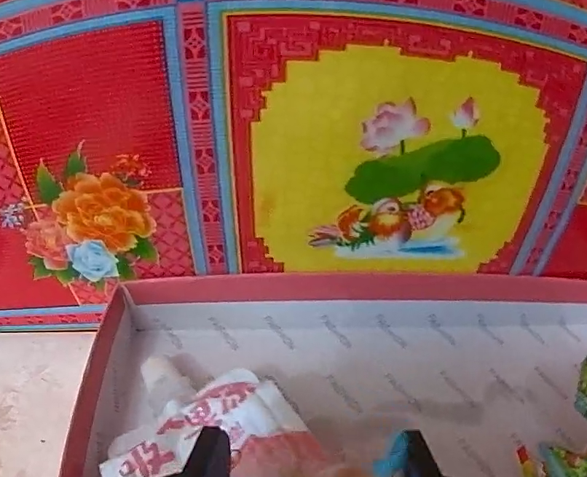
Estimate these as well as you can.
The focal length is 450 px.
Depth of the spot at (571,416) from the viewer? Approximately 170 mm.
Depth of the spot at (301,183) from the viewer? Approximately 167 mm.
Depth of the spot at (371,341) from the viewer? Approximately 204 mm.
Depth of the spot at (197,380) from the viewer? Approximately 186 mm.
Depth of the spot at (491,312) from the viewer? Approximately 211 mm.
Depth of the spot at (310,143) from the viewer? Approximately 156 mm.
